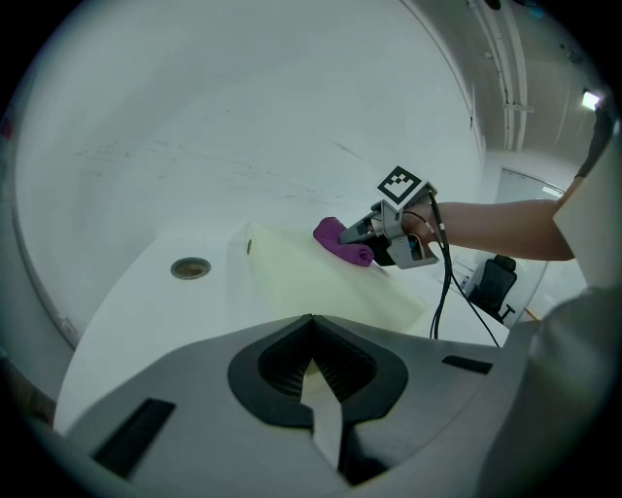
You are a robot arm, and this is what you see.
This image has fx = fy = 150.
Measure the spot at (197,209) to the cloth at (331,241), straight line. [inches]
It's about 11.9 in.
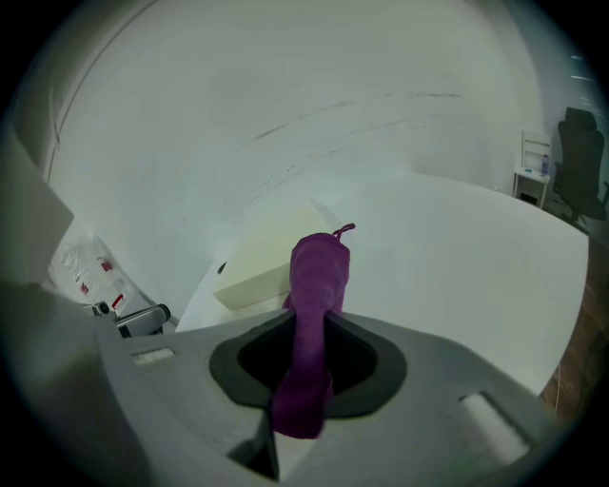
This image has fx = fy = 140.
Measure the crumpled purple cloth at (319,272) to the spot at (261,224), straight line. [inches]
It's about 17.1 in.
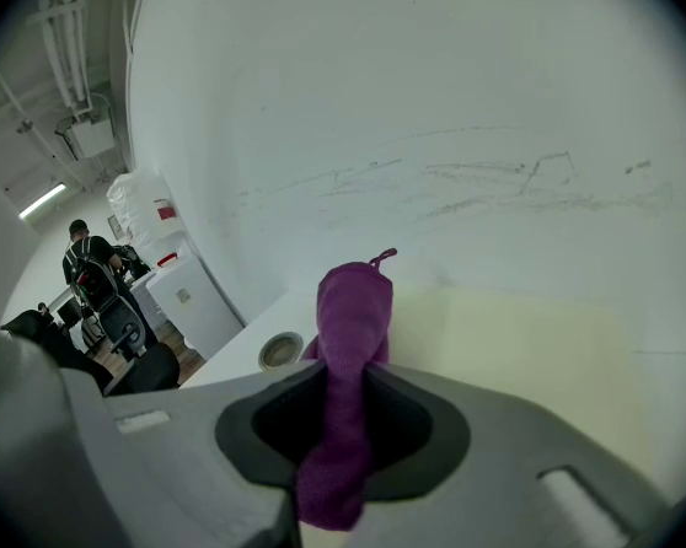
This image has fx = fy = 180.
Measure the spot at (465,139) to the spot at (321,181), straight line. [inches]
It's about 5.5 in.
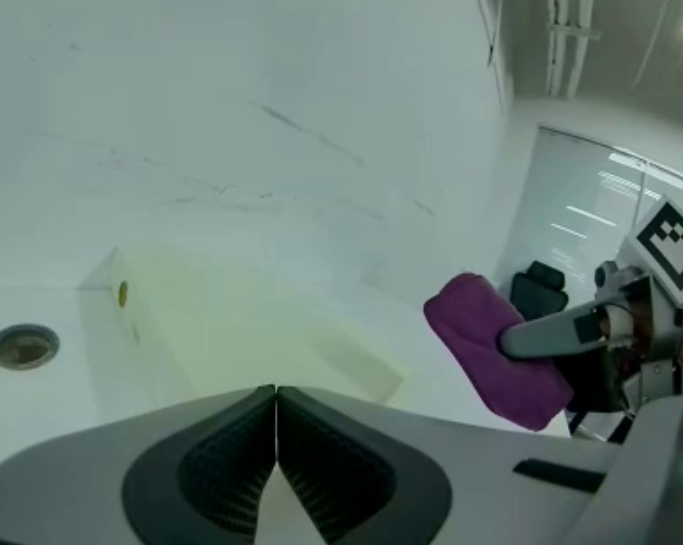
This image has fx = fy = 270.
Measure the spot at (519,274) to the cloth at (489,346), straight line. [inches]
It's about 107.1 in.
